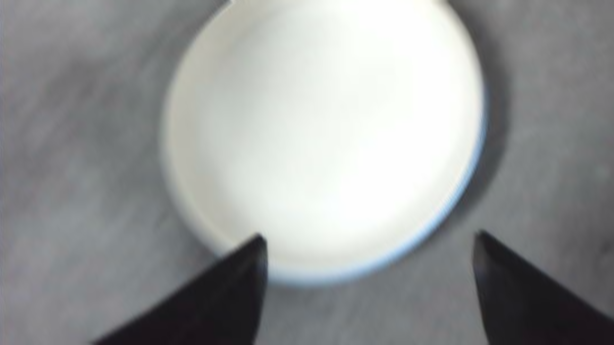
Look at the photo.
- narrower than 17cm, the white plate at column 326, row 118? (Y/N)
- N
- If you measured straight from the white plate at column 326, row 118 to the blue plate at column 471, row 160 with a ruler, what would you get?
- 10.5cm
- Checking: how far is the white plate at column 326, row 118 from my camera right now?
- 33.5cm
